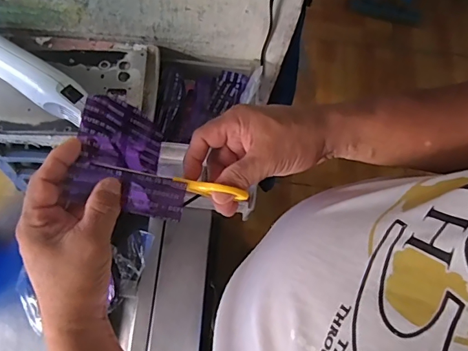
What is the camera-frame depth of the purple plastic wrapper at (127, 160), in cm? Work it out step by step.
Edge pixels: (68, 170), (185, 194)
True span across the view ≈ 10.6 cm
Span in the image = sqrt((185 - 68)^2 + (194 - 170)^2) = 119 px
Focal length ≈ 430 px
Distance = focal length * true span / span in the image = 430 * 10.6 / 119 = 38.3 cm
